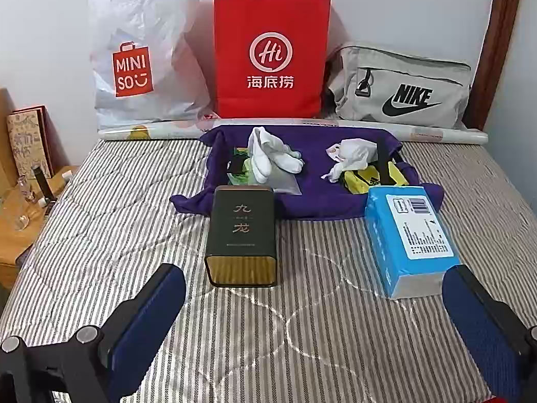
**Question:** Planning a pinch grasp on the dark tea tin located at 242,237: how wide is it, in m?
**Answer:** roughly 0.078m

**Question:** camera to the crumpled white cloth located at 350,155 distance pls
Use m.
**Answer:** roughly 0.524m

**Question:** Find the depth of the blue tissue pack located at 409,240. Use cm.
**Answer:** roughly 37.0cm

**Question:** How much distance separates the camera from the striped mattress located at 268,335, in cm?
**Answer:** roughly 31.6cm

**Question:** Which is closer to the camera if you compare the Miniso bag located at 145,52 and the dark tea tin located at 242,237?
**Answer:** the dark tea tin

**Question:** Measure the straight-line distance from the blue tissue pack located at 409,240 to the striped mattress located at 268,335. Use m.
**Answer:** roughly 0.201m

